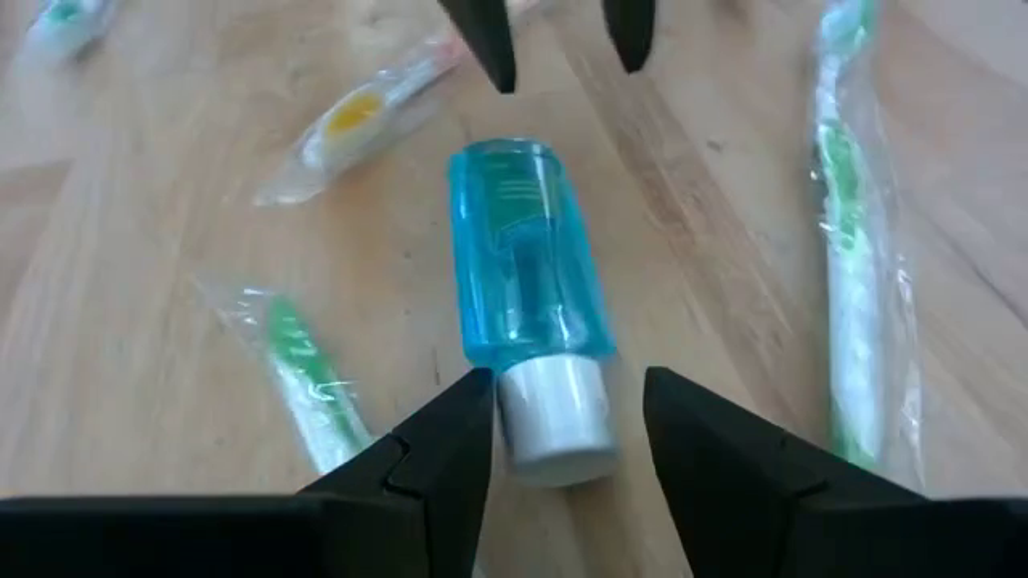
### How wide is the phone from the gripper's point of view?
I don't see a phone.

